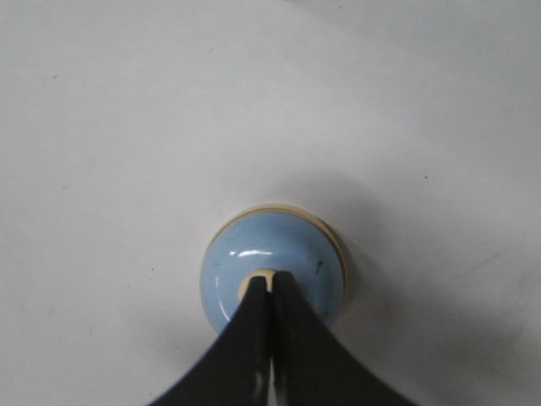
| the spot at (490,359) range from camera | 0.188 m |
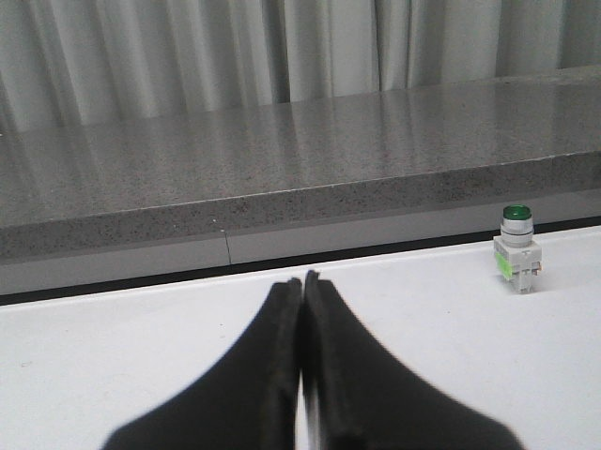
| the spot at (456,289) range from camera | 0.465 m |
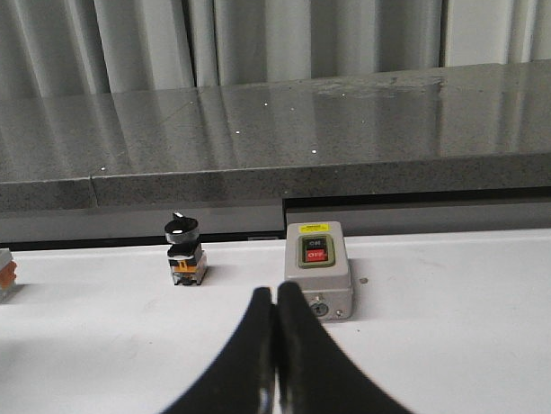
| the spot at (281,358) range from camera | 0.090 m |
